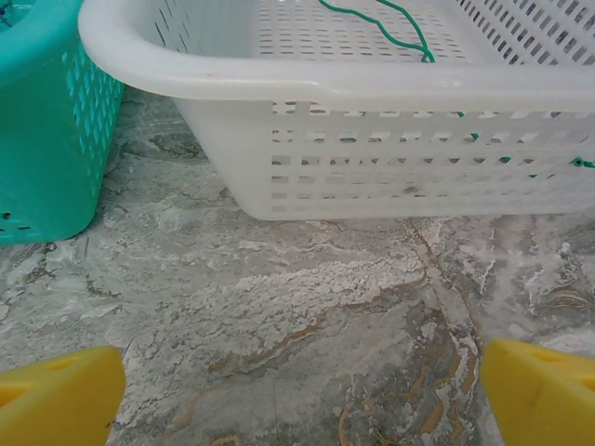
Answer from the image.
The teal basket located at (59, 101) is located 114 mm from the end effector's fingertips.
In the photo, the white basket located at (253, 76) is found to the left of the gripper.
